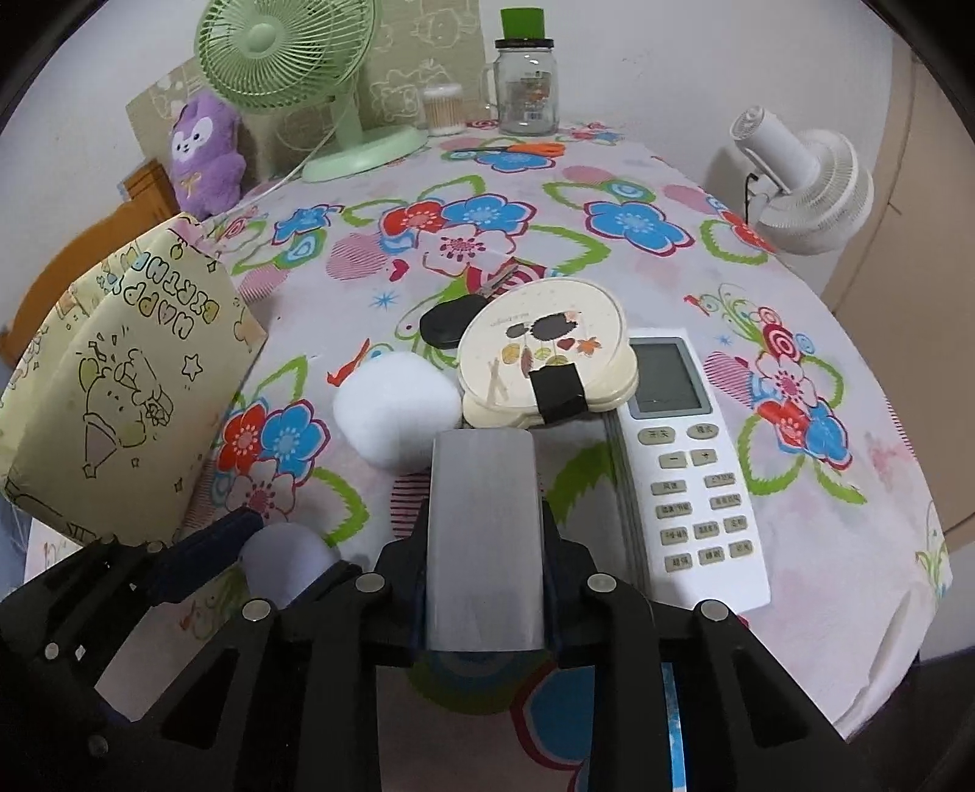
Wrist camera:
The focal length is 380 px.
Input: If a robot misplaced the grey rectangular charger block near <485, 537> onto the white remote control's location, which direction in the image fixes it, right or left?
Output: Left.
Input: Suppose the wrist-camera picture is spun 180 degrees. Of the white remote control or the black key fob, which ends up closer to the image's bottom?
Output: The black key fob.
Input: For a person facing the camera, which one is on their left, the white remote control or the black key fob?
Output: The white remote control.
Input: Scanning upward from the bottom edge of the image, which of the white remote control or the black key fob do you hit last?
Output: The black key fob.
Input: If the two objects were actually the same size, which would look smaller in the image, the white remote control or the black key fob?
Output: The black key fob.
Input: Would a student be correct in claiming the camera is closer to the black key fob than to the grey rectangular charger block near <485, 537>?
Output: No.
